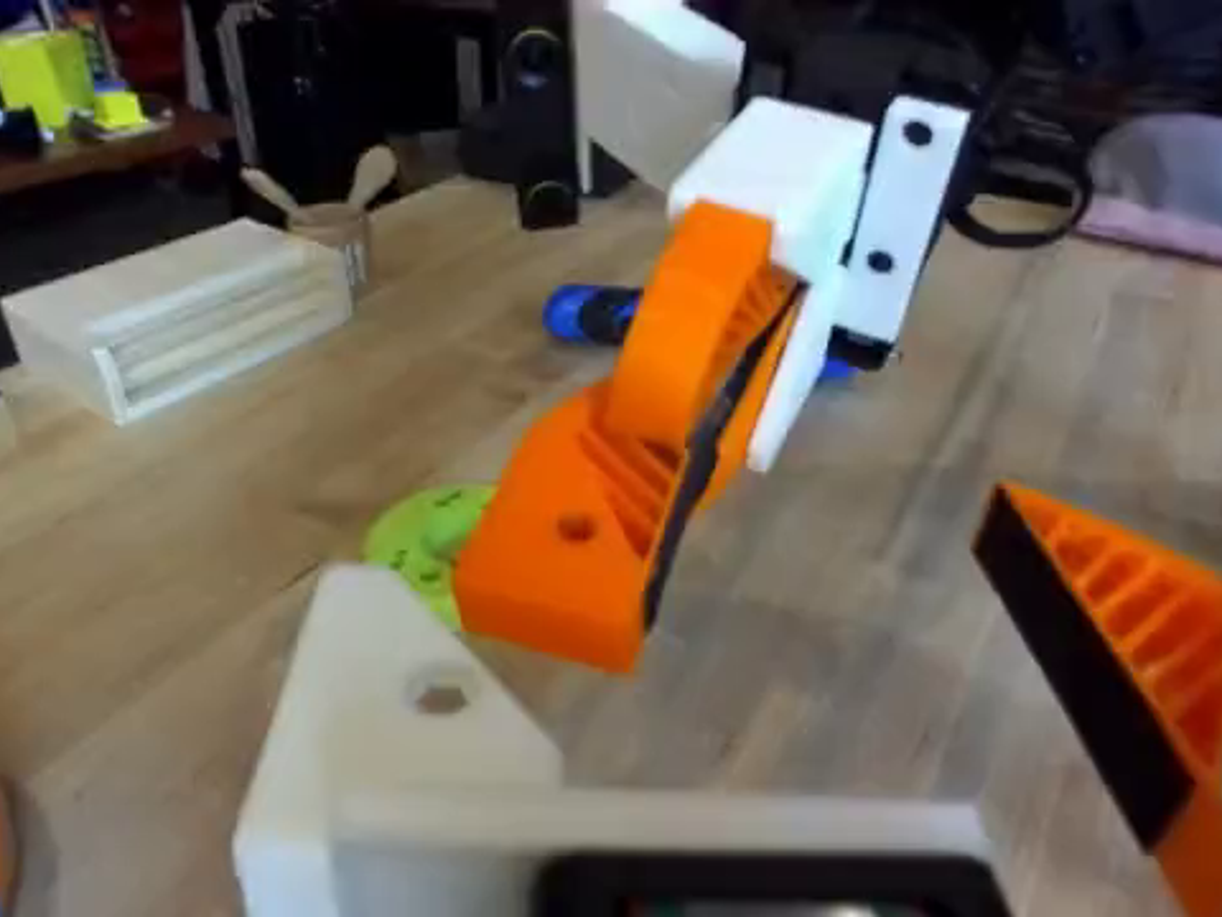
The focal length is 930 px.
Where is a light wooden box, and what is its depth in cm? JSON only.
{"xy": [136, 332], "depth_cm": 56.0}
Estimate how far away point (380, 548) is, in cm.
42.7
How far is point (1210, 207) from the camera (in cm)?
71.8
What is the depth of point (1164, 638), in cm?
13.4
